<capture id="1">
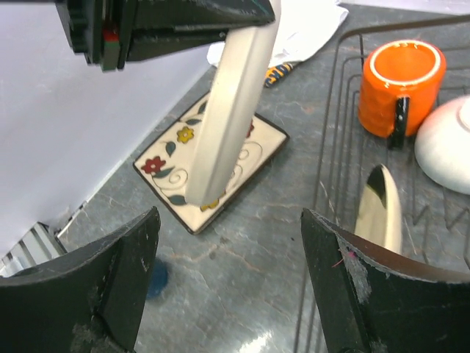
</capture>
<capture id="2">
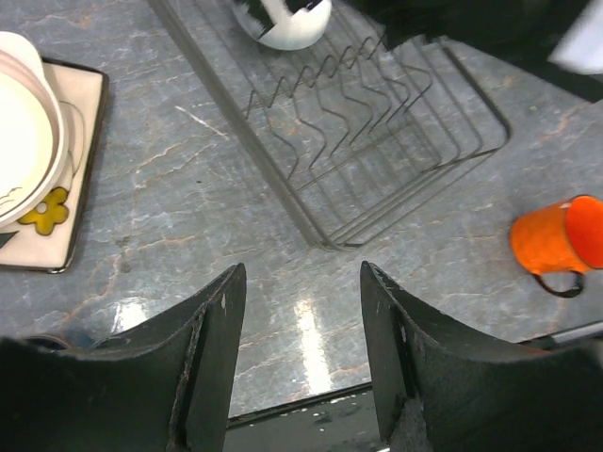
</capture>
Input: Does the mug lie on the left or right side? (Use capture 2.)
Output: right
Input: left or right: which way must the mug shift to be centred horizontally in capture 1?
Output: left
